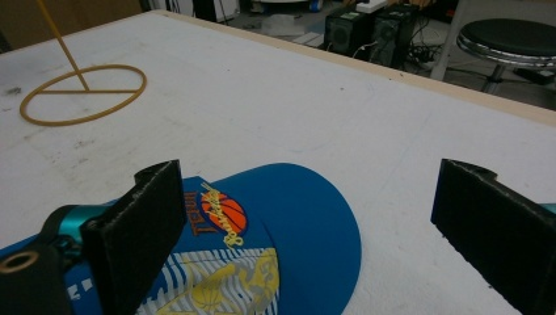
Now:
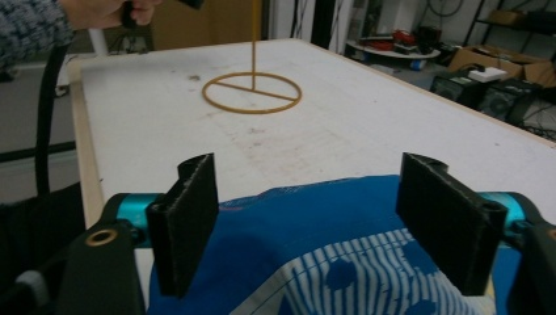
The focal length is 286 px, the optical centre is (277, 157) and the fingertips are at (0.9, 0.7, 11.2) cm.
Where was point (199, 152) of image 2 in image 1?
[6, 192]
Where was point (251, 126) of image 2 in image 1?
[78, 139]
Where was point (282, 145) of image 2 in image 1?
[113, 152]
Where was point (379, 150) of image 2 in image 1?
[222, 128]
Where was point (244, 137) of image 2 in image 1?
[68, 155]
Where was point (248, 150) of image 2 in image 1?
[70, 171]
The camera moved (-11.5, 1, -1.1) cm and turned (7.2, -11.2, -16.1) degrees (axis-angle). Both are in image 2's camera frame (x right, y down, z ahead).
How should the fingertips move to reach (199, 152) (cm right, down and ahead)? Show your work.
Same point in image 1: (6, 192)
Lens distortion: small
Corrected for the turn = (6, 192) rotated by (-7.2, 11.2, 16.1) degrees = (91, 161)
Disparity in x = 91 - 199 = -108 px
Pixels from centre = 91 - 277 = -186 px
Depth = (focal length × move right - pixels from centre × move ahead) / disparity = (286 × (-11.5) - (-186) × (-1.1)) / (-108) = (-3289 - 204.6) / (-108) = -3493.6 / (-108) = 32.3 cm
Right of the camera = (x - centre x) × depth / focal length = (199 - 277) × 32.3 / 286 = -8.8 cm
Down from the camera = (y - centre y) × depth / focal length = (152 - 157) × 32.3 / 286 = -0.6 cm
From the fingertips = (right, down, depth) - fingertips = (-8.8, -0.6, 32.3) - (0.9, 0.7, 11.2) = (-9.7, -1.3, 21.1) cm
Between the fingers? no
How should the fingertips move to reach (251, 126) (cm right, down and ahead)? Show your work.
Same point in image 1: (78, 139)
Lens distortion: small
Corrected for the turn = (78, 139) rotated by (-7.2, 11.2, 16.1) degrees = (159, 133)
Disparity in x = 159 - 251 = -92 px
Pixels from centre = 159 - 277 = -118 px
Depth = (focal length × move right - pixels from centre × move ahead) / disparity = (286 × (-11.5) - (-118) × (-1.1)) / (-92) = (-3289 - 129.8) / (-92) = -3418.8 / (-92) = 37.2 cm
Right of the camera ≈ -3.5 cm
Down from the camera ≈ -3.9 cm
From the fingertips = (right, down, depth) - fingertips = (-3.5, -3.9, 37.2) - (0.9, 0.7, 11.2) = (-4.4, -4.6, 26.0) cm
Between the fingers? no
